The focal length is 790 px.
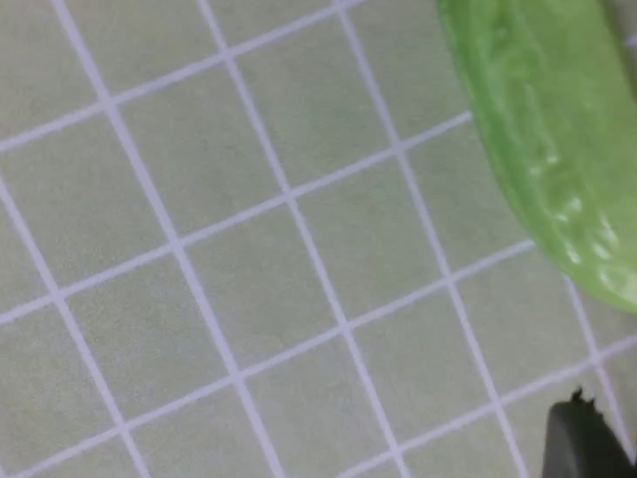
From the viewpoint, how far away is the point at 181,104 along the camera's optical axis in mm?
247

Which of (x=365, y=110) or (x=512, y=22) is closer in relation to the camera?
(x=512, y=22)

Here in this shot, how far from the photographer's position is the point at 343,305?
0.262m

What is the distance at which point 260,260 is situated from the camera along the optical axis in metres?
0.255

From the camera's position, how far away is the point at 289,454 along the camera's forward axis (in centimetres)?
26.4

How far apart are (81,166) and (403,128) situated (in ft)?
0.337

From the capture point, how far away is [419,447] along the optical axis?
272 mm

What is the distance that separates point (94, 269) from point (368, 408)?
10.2 cm

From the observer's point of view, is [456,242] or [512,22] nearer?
[512,22]

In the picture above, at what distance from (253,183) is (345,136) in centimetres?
3.4

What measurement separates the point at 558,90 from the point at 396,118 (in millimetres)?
54

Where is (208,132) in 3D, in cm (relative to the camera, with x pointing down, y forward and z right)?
(-3.3, 24.9, -3.4)

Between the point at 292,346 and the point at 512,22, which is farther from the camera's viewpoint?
the point at 292,346

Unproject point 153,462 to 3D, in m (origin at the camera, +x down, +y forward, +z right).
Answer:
(0.073, 0.256, -0.054)

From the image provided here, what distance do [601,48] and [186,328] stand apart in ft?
0.491

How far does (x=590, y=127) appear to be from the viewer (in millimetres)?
227

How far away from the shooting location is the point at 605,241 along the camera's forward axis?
23.4 centimetres

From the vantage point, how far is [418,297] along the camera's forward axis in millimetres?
267

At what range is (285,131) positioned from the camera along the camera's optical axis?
25.3cm

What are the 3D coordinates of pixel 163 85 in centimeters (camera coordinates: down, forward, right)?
(-4.7, 24.5, -4.8)

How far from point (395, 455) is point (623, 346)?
0.090 metres
